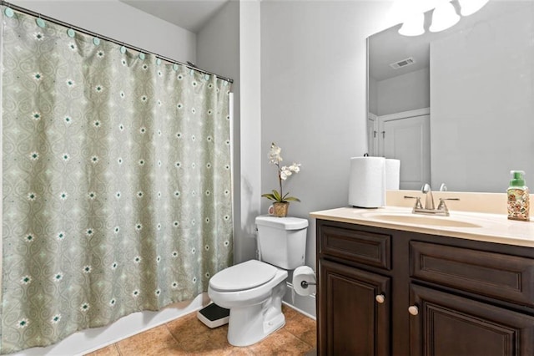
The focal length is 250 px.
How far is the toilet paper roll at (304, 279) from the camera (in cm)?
160.2
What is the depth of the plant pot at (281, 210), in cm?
185.4
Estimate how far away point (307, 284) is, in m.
1.60
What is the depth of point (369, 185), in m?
1.39
